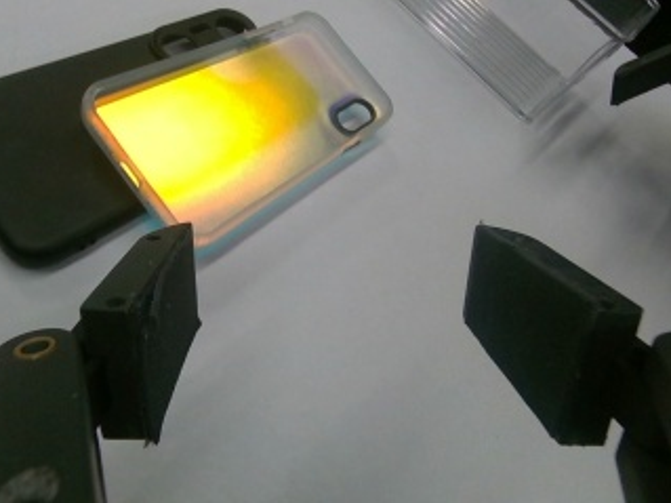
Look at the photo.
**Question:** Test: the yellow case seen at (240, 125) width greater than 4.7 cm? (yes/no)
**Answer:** yes

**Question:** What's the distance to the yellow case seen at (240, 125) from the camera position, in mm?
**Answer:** 208

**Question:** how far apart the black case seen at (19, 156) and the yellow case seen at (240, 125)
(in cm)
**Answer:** 9

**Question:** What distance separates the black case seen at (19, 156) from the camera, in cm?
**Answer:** 17

